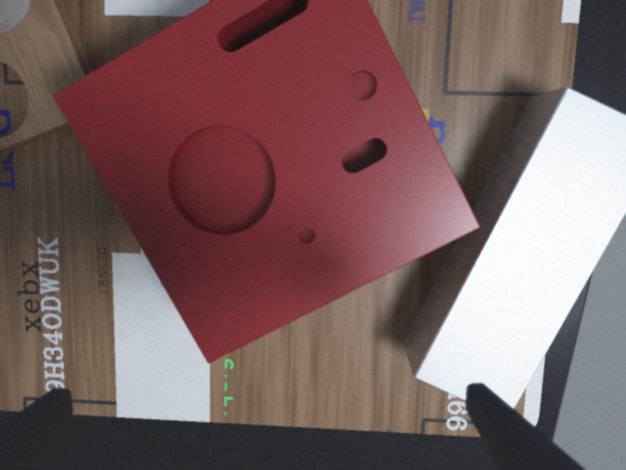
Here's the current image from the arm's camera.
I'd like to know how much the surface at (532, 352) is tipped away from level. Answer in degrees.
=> 0
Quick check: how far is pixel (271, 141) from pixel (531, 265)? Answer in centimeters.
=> 13.2
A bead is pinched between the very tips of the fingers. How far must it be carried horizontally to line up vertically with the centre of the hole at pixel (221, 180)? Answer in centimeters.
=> 6.2
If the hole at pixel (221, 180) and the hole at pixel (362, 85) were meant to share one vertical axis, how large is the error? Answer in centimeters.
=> 7.0
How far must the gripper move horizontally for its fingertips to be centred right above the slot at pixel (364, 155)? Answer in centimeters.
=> 7.0
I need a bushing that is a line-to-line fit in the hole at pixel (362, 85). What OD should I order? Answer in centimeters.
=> 1.2
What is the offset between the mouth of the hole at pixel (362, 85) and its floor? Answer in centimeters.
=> 0.5
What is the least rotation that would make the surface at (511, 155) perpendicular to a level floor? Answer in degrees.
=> 0
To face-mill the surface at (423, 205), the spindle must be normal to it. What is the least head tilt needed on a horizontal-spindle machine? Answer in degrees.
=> 90
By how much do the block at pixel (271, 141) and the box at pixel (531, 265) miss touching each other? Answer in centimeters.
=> 1.2
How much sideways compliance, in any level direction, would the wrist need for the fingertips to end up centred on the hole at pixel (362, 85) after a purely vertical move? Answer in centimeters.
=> 9.6
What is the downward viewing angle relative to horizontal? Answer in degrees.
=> 81
